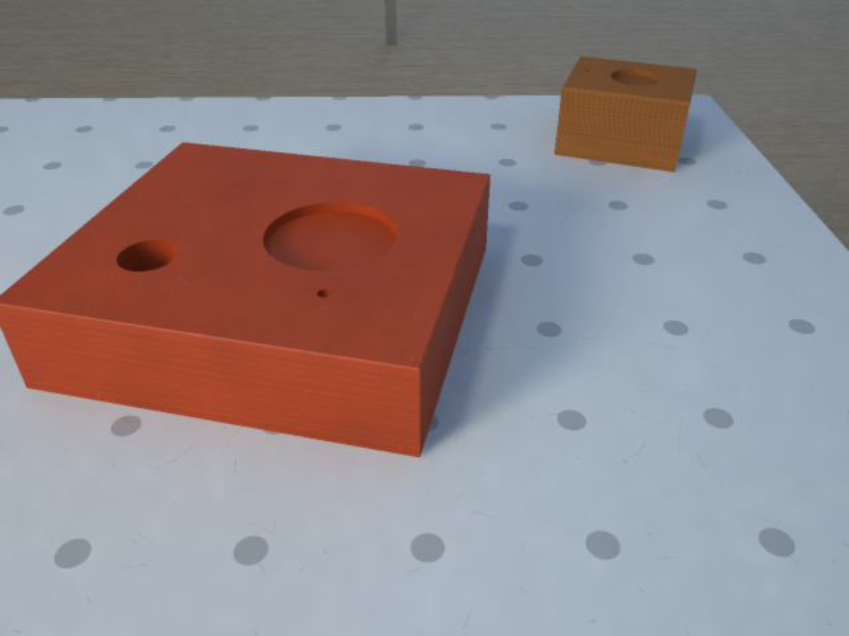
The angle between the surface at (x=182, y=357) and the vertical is 0°.
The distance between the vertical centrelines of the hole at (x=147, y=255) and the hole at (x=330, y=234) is 0.072 m.
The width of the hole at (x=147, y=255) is 0.023 m.
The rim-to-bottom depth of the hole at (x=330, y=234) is 0.005 m.
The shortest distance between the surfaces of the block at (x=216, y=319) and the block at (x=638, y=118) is 0.121 m.
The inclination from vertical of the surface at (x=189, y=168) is 90°.
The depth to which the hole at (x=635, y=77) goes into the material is 0.004 m.
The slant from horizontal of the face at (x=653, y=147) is 90°.
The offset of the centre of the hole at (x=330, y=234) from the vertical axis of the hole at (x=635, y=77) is 0.247 m.
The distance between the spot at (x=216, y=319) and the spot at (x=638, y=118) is 0.287 m.
